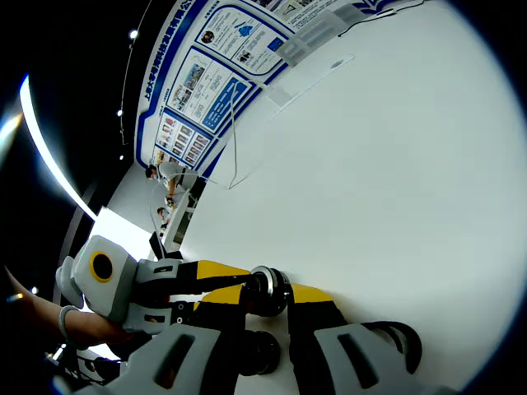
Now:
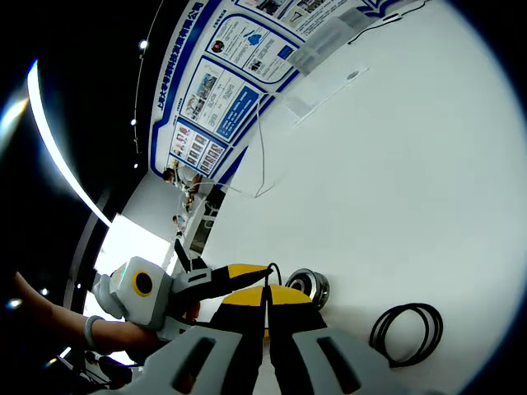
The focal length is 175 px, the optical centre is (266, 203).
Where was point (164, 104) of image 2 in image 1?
[151, 94]
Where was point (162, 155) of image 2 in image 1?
[148, 146]
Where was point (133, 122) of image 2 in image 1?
[120, 112]
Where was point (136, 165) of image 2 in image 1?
[122, 157]
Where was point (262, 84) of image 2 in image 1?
[250, 75]
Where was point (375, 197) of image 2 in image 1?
[346, 189]
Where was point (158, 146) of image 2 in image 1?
[144, 137]
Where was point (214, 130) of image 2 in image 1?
[200, 121]
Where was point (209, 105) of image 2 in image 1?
[196, 96]
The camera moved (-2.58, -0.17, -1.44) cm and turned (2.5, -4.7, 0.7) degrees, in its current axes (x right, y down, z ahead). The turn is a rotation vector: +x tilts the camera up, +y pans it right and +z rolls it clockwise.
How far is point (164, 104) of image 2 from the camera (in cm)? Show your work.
Same point in image 1: (151, 94)
Lens distortion: too large to triangulate
Estimated depth ≈ 224.9 cm
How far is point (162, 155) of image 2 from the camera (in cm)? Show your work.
Same point in image 1: (148, 146)
Lens distortion: too large to triangulate
Estimated depth ≈ 339.8 cm
